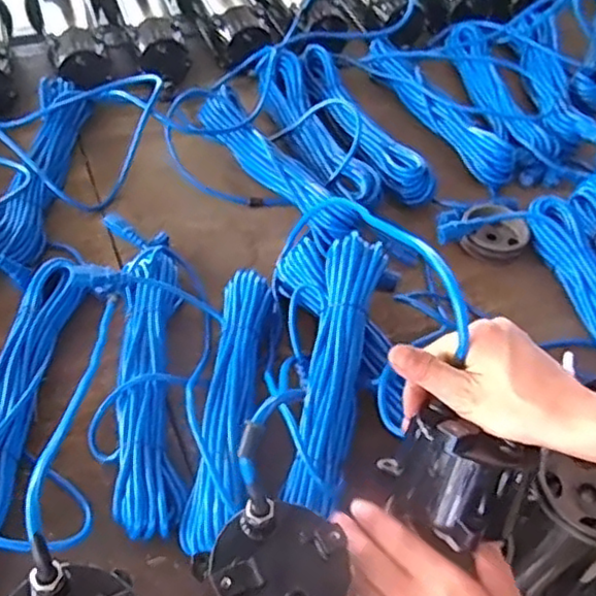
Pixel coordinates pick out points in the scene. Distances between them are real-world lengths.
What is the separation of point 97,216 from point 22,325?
0.25 metres

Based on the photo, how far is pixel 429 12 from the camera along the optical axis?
132.4cm

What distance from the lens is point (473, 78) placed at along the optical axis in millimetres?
1162

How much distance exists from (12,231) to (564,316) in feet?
2.33

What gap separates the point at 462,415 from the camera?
45.0 centimetres

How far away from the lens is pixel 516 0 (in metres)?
1.34

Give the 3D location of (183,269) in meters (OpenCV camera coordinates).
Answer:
(-0.146, -0.034, 0.832)

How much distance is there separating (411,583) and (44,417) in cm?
44.3

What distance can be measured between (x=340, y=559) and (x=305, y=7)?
104.0 centimetres

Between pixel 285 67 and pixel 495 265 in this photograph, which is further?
pixel 285 67

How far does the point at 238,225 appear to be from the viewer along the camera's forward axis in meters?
0.93

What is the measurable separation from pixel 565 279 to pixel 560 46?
0.57 metres

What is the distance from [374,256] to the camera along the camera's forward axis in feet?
2.45

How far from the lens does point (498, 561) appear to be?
43.2 cm

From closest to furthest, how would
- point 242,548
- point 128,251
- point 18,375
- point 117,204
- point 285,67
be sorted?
1. point 242,548
2. point 18,375
3. point 128,251
4. point 117,204
5. point 285,67

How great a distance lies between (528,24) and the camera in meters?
1.27

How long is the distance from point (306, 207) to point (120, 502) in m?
0.46

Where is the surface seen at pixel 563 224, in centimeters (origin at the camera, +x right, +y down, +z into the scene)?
(34.7, -9.3, 92.3)

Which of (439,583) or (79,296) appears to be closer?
(439,583)

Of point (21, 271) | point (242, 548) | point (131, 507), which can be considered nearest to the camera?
point (242, 548)

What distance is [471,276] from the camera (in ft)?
2.98

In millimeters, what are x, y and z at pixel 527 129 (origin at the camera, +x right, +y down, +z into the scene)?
(346, -252, 1077)

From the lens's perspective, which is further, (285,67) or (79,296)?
(285,67)
